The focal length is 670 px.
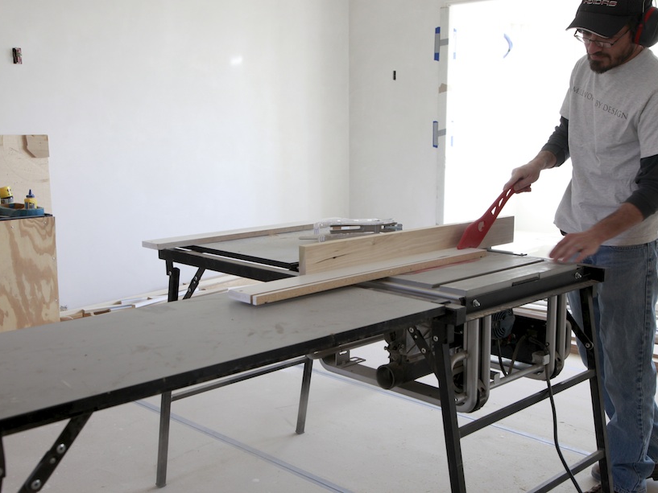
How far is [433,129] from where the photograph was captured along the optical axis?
17.0ft

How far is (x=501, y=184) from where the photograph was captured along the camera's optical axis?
619cm

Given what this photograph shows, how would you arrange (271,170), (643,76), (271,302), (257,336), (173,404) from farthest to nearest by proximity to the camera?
(271,170) → (173,404) → (643,76) → (271,302) → (257,336)

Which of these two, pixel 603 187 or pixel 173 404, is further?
pixel 173 404

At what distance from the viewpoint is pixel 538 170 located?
83.8 inches

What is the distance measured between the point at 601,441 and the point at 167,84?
3594mm

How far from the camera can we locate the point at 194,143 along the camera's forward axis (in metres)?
4.74

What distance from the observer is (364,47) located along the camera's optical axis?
5.61 meters

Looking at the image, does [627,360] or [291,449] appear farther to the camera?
[291,449]

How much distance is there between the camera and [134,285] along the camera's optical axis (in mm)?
4492

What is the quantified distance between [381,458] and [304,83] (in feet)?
12.2

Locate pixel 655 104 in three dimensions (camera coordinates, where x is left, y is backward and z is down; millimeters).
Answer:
(-880, -1808, -385)

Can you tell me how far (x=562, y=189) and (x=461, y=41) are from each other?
2.23 m

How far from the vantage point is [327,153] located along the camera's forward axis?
5.73 meters

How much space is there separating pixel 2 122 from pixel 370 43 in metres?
3.00

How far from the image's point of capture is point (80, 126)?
408cm

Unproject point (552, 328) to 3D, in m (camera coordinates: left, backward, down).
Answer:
(-0.62, -1.87, 0.23)

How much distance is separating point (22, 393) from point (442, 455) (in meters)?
1.73

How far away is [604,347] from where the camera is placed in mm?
2045

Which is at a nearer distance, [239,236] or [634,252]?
[634,252]

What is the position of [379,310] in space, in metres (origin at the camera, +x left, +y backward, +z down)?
(-0.11, -1.44, 0.14)

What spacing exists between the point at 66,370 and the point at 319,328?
0.46 m

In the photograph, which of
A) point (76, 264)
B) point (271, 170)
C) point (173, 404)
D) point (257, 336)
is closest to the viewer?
point (257, 336)
